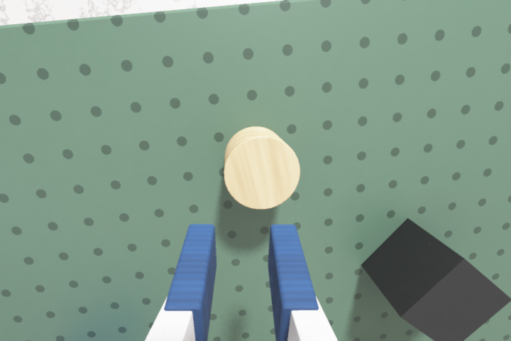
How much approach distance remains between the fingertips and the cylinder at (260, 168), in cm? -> around 4.3 cm
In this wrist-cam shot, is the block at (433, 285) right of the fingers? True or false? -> true
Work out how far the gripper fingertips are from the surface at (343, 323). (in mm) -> around 172 mm
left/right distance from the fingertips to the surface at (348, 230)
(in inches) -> 3.0 in right
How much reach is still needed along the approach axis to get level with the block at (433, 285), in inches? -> around 1.1 in
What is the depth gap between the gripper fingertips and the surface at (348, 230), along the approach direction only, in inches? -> around 3.0 in
